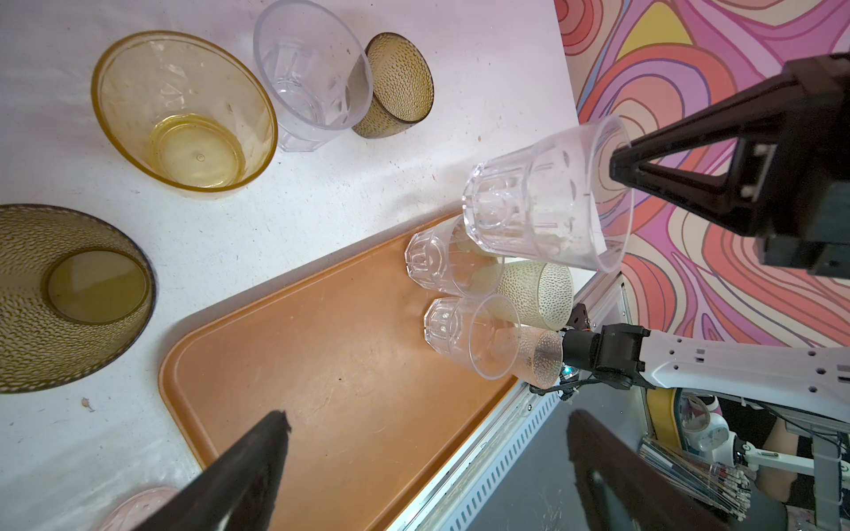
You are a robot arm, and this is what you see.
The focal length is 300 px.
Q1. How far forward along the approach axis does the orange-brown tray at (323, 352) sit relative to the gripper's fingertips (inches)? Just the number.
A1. 6

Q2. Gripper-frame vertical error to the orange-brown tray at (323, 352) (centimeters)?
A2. 12 down

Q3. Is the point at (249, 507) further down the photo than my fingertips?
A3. yes

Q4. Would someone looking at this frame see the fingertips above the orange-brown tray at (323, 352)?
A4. no

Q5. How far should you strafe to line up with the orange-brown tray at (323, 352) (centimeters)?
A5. 10 to the left

